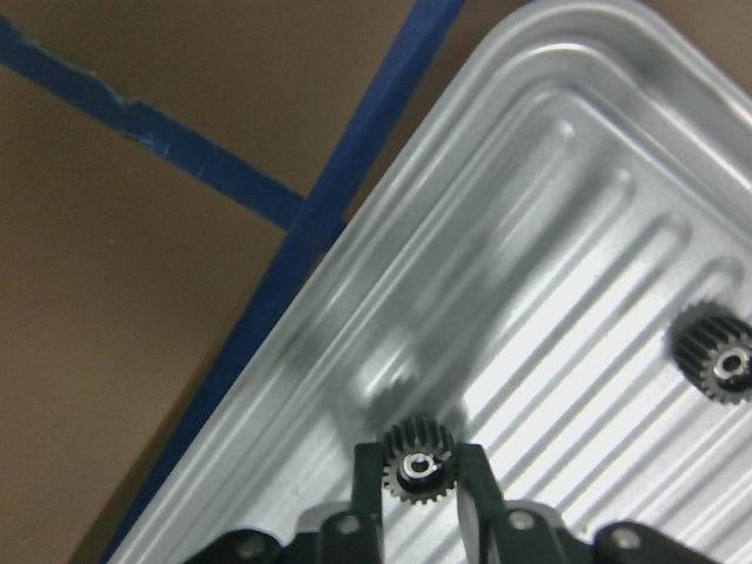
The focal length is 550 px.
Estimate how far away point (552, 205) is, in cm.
13.9
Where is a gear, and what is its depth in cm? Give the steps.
Pixel: (418, 447)
Edge pixels: (420, 415), (420, 501)
Size in pixels = 501 - 415 = 86 px
Physical size ≈ 2.3 cm
Distance from the camera = focal length · physical size / size in pixels = 550 · 2.3 / 86 = 14.7 cm
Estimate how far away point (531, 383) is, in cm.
15.4
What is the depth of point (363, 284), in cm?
14.5
